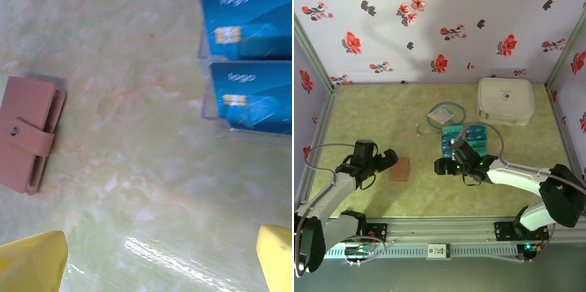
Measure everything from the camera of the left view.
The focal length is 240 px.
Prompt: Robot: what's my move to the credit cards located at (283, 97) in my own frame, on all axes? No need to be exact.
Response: right 6 centimeters / up 5 centimeters / forward 4 centimeters

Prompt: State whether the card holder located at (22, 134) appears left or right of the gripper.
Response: left

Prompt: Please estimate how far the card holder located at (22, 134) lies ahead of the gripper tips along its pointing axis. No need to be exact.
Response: 14 centimeters

